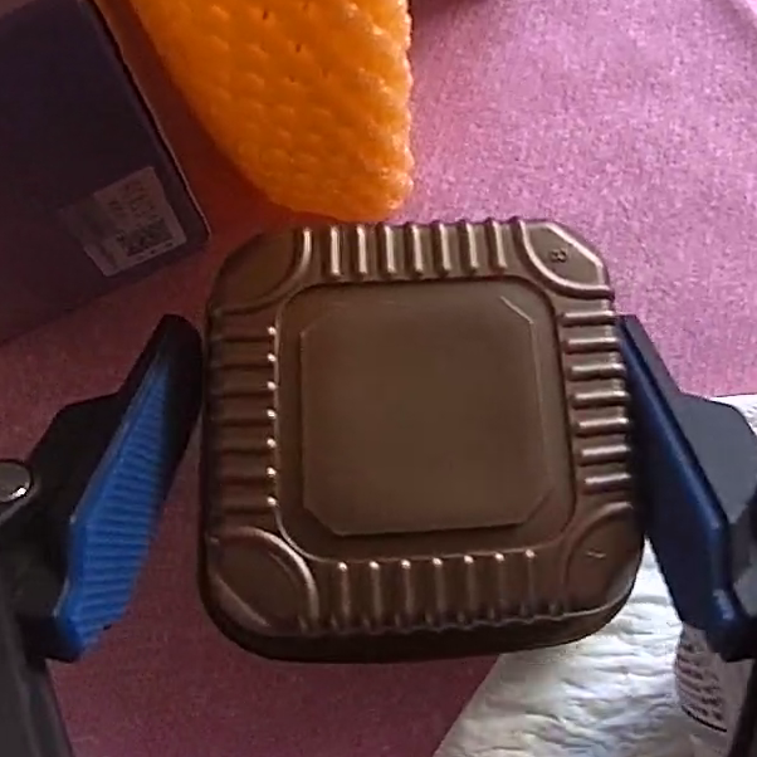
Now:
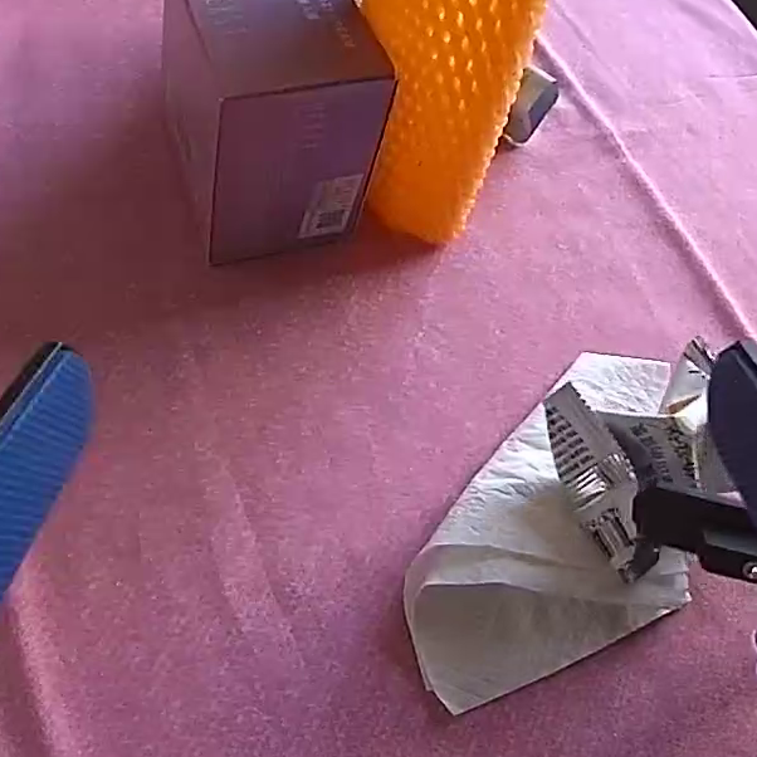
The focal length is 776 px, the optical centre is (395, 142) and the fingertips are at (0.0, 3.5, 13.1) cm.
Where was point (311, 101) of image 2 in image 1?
out of view
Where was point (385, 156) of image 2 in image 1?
[182, 104]
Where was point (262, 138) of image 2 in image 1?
out of view
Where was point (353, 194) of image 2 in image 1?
[156, 196]
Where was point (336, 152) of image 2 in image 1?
[38, 163]
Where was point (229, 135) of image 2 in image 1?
out of view
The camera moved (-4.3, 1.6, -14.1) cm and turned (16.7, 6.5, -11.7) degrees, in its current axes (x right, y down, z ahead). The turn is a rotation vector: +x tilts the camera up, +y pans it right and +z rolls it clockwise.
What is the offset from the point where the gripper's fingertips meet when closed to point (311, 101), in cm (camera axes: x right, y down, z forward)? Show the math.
Same point in image 1: out of view, so can't triangulate
Estimated depth ≈ 21.2 cm
Right of the camera = (x - centre x) · depth / focal length = (311 - 395) · 21.2 / 776 = -2.3 cm
Down from the camera = (y - centre y) · depth / focal length = (101 - 142) · 21.2 / 776 = -1.1 cm
Offset = (right, down, depth) - fingertips = (-2.3, -1.1, 21.2) - (0.0, 3.5, 13.1) = (-2.3, -4.6, 8.1) cm
Would the fingertips close on that exact spot? no
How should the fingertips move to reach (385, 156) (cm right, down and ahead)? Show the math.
Same point in image 1: (182, 104)
Lens distortion: small
Corrected for the turn = (182, 104) rotated by (-16.7, -6.5, 11.7) degrees = (67, 280)
Parallax in x = 67 - 385 = -318 px
Pixels from centre = 67 - 395 = -328 px
Depth = (focal length · move right - pixels from centre · move ahead) / parallax = (776 · (-4.3) - (-328) · (-14.1)) / (-318) = (-3336.8 - 4624.8) / (-318) = -7961.6 / (-318) = 25.0 cm
Right of the camera = (x - centre x) · depth / focal length = (385 - 395) · 25.0 / 776 = -0.3 cm
Down from the camera = (y - centre y) · depth / focal length = (156 - 142) · 25.0 / 776 = 0.5 cm
Offset = (right, down, depth) - fingertips = (-0.3, 0.5, 25.0) - (0.0, 3.5, 13.1) = (-0.3, -3.0, 11.9) cm
Would the fingertips close on that exact spot? no
